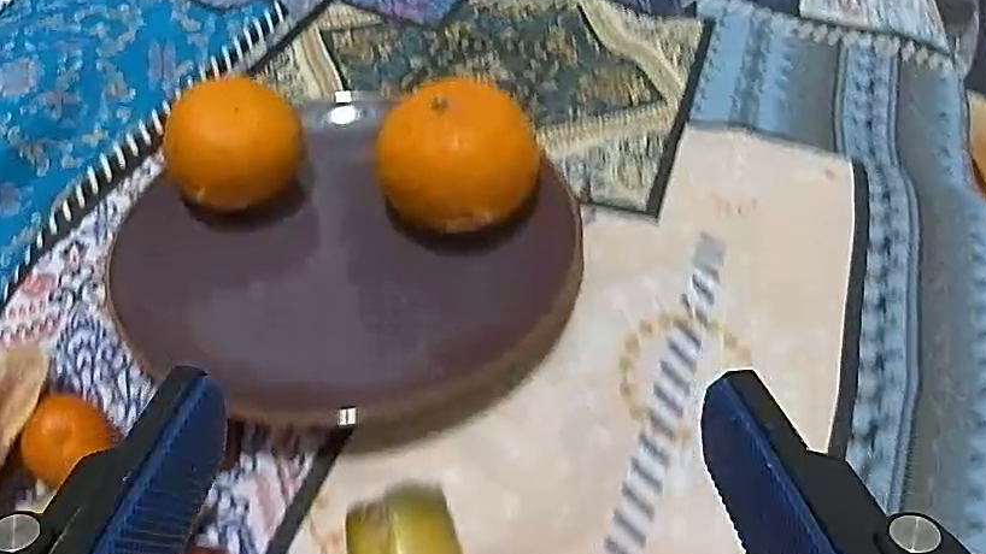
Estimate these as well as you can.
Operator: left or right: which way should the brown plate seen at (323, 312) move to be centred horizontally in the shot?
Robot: right
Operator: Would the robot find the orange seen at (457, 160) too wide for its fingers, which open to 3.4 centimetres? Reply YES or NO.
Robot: YES
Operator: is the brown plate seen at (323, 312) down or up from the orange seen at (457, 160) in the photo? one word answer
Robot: down
